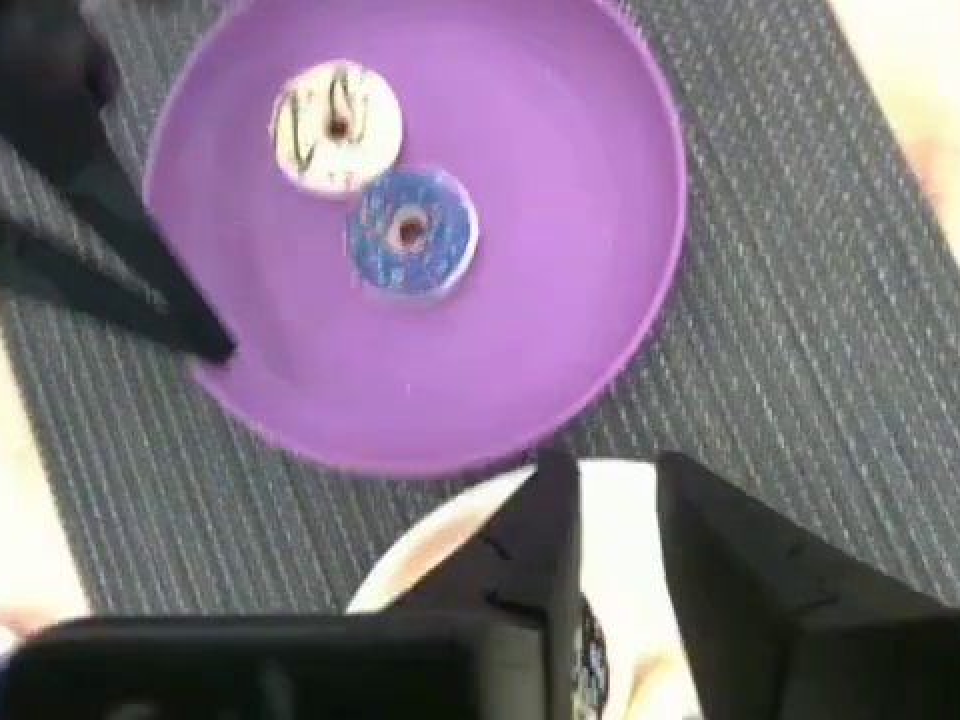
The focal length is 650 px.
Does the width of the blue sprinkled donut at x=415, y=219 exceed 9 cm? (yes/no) no
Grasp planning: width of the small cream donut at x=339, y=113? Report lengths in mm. 49 mm
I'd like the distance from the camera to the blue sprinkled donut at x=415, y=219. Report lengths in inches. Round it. 9 in
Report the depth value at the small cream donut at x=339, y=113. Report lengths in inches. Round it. 9 in
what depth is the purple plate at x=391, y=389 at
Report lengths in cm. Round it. 24 cm
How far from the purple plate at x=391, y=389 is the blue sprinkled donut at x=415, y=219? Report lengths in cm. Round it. 6 cm
